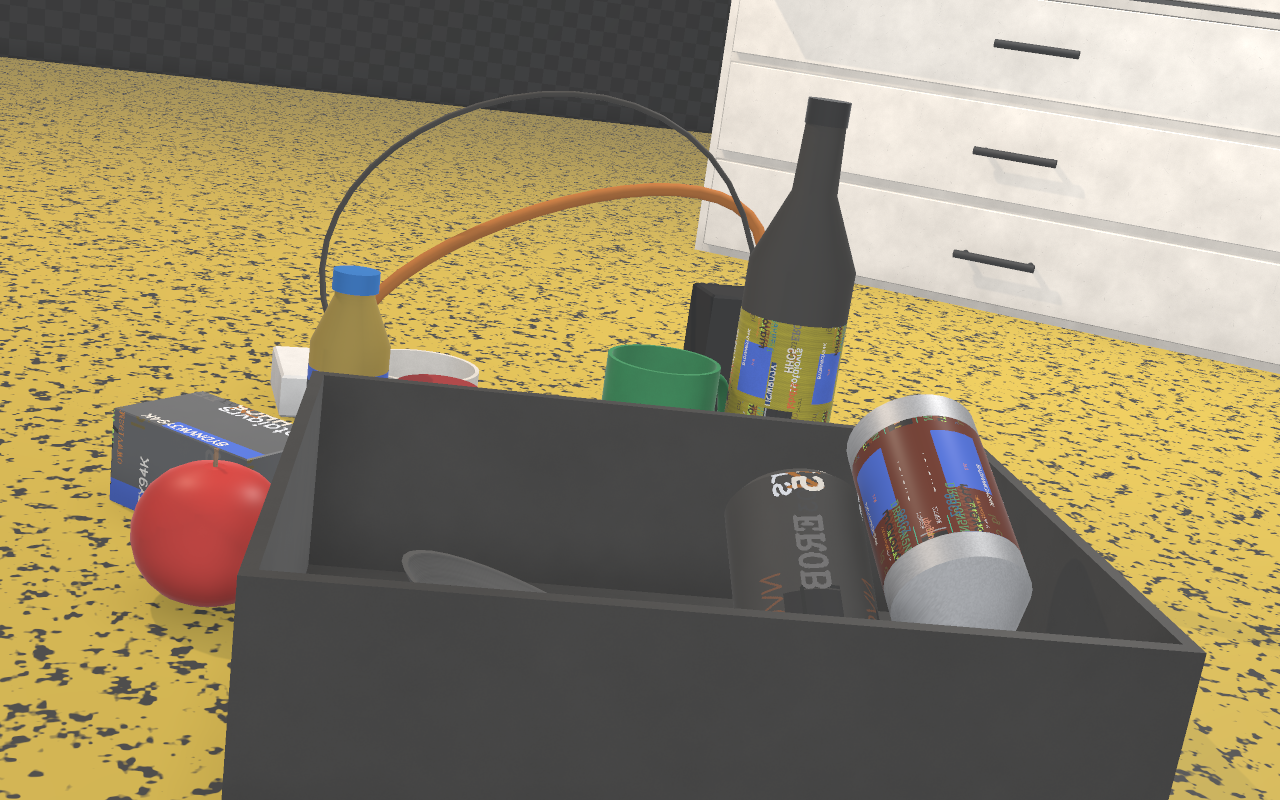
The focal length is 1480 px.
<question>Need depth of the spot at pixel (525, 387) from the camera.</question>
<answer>1329 millimeters</answer>
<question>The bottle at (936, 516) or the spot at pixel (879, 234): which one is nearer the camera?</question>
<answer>the bottle at (936, 516)</answer>
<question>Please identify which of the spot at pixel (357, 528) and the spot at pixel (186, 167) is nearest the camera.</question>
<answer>the spot at pixel (357, 528)</answer>
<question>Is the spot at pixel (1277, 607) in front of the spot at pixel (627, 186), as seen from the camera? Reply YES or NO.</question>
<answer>YES</answer>
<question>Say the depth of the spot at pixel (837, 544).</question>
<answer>692 millimeters</answer>
